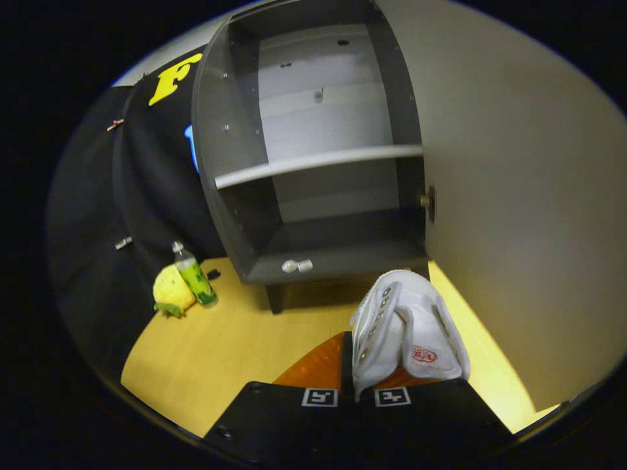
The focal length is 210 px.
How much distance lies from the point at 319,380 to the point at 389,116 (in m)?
0.60

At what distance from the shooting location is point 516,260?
10.7cm

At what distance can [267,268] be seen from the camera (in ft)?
1.31

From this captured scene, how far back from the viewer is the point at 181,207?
726 millimetres

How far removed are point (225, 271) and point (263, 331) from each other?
1.186 ft

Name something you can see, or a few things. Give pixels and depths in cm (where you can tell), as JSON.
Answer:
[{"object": "white shoe", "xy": [406, 329]}, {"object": "yellow toy", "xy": [170, 292]}, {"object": "cabinet", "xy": [313, 163], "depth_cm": 30.0}, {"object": "green bottle", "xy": [194, 275], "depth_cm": 47.3}, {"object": "wooden floor", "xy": [209, 353], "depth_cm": 35.3}]

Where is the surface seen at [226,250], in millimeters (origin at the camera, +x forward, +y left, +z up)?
(364, 159, -29)

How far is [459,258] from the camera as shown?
0.21m

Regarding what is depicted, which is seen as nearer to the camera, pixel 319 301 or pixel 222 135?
pixel 222 135

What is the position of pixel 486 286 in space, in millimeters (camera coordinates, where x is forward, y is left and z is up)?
(151, -164, -57)

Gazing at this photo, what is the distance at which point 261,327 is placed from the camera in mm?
412

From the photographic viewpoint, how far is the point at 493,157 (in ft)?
0.38

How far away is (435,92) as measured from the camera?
0.557 feet

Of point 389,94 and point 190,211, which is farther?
point 190,211

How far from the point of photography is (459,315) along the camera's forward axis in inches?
11.65

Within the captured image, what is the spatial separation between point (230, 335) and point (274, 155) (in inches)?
20.54

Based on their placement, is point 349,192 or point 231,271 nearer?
point 349,192

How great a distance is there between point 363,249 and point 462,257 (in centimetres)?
20.2
